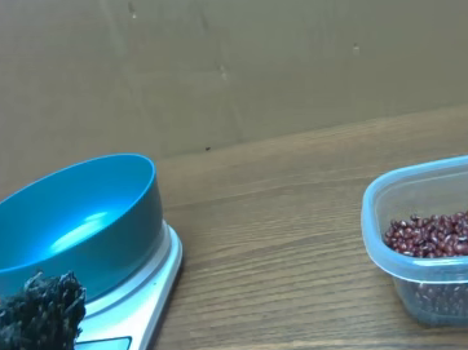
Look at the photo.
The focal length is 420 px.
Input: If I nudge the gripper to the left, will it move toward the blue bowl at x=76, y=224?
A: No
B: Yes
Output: B
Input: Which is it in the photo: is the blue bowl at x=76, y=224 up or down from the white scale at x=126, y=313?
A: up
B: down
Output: A
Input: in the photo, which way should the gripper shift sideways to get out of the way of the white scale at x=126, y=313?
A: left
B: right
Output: B
